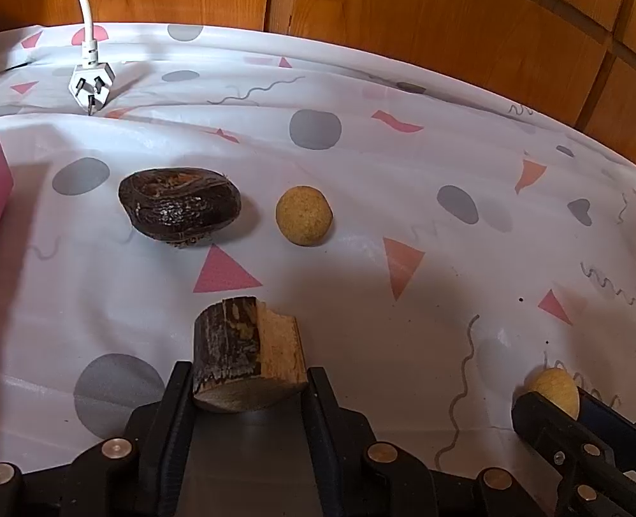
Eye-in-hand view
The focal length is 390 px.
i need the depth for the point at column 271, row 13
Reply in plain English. Depth: 318 millimeters.
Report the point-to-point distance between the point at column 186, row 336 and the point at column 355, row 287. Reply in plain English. ~73 millimeters
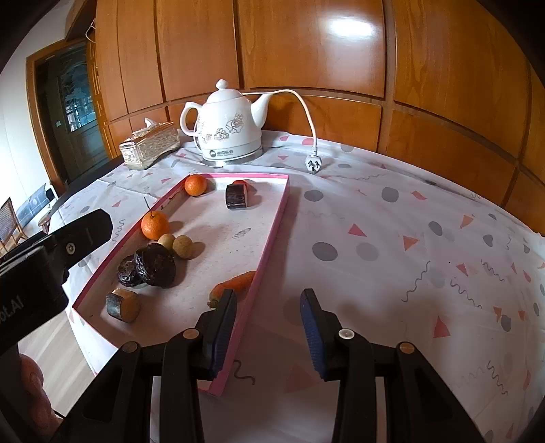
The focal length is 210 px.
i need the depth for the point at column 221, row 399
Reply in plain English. Depth: 123 millimeters.
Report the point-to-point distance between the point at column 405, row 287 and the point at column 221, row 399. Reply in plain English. ~212 millimeters
